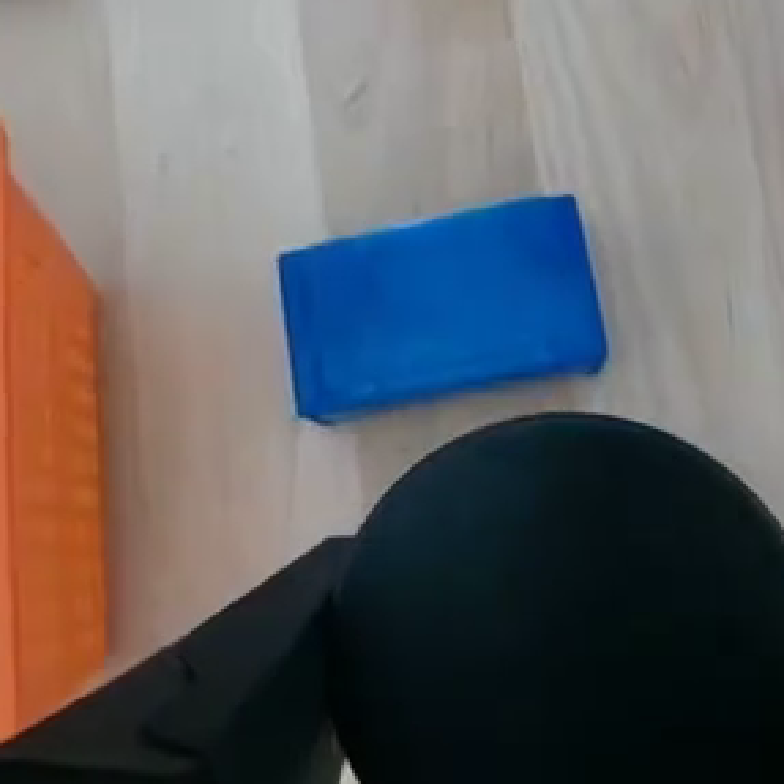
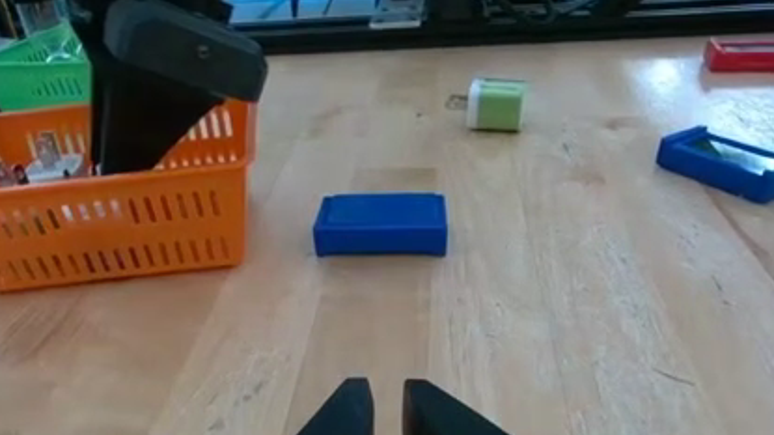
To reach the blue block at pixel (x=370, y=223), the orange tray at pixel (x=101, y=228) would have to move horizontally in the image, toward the right.
